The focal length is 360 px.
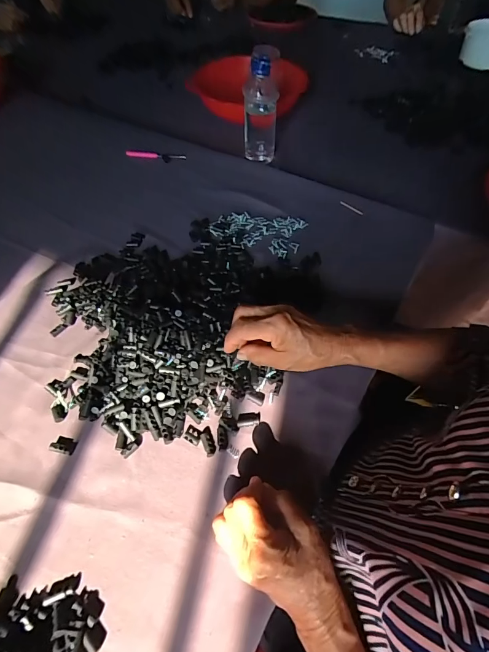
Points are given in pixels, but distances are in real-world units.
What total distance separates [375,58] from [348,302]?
0.92 meters

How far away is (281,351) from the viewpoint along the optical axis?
37.1 cm

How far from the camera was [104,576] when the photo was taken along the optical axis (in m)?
0.33

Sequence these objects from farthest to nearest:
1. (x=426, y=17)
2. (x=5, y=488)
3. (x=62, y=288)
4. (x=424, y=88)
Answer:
(x=426, y=17)
(x=424, y=88)
(x=62, y=288)
(x=5, y=488)

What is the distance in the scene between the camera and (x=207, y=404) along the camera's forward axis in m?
0.41

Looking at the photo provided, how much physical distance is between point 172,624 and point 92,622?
0.07 m

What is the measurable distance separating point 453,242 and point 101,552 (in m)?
0.66

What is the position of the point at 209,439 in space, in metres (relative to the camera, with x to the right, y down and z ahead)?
(-0.037, 0.122, 0.388)

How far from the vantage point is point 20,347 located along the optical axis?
0.46 meters

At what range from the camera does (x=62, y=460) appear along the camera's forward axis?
0.38 metres

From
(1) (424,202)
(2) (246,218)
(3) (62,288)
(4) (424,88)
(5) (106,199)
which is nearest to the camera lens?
(3) (62,288)

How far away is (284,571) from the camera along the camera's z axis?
10.75 inches

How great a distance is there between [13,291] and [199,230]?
11.32 inches

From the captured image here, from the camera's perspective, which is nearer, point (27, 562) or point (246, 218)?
point (27, 562)

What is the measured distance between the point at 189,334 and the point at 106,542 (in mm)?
226

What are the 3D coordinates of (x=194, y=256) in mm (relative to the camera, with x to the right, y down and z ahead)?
(-76, -106, 549)

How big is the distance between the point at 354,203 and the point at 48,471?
586 millimetres

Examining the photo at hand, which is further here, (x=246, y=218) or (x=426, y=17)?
(x=426, y=17)

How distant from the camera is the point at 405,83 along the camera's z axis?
3.021ft

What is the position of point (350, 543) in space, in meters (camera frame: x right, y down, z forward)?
(0.080, 0.165, 0.273)

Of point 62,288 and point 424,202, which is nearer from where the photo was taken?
point 62,288

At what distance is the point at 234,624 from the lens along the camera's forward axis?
303 mm

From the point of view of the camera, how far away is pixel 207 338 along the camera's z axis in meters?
0.44
